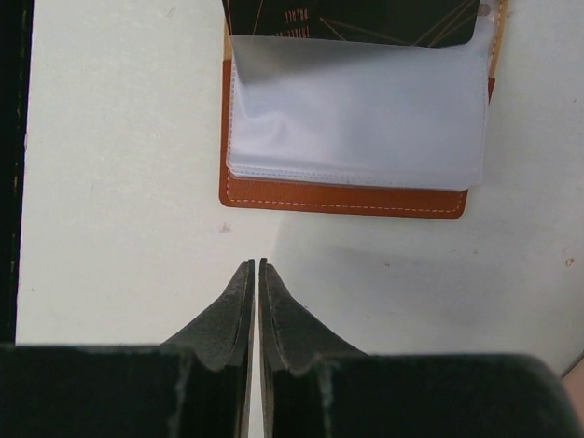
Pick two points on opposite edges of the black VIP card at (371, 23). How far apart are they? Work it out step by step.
True span: about 8.7 cm
Endpoints: (228, 23), (474, 23)
Span in the image = 474 - 228 = 246 px
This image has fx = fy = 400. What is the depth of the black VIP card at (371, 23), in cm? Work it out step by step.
Distance = focal length * true span / span in the image = 400 * 8.7 / 246 = 14.1 cm
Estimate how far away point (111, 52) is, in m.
0.152
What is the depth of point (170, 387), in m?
0.031
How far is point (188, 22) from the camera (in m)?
0.149
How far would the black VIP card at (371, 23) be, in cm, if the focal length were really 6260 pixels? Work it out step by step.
Distance = focal length * true span / span in the image = 6260 * 8.7 / 246 = 221.4 cm
